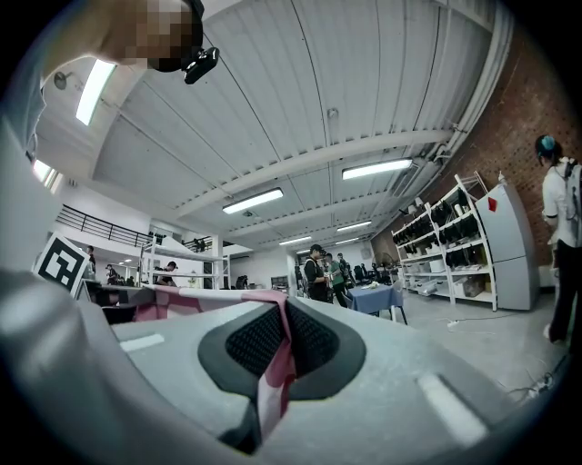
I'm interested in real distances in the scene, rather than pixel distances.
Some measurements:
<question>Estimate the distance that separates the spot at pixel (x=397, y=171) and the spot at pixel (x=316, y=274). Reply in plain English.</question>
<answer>Looks like 277 cm.</answer>
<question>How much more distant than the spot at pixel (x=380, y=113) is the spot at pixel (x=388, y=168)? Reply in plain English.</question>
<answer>I'd say 49 cm.</answer>
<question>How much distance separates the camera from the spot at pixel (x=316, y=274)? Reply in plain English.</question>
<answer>The spot at pixel (x=316, y=274) sits about 212 cm away.</answer>
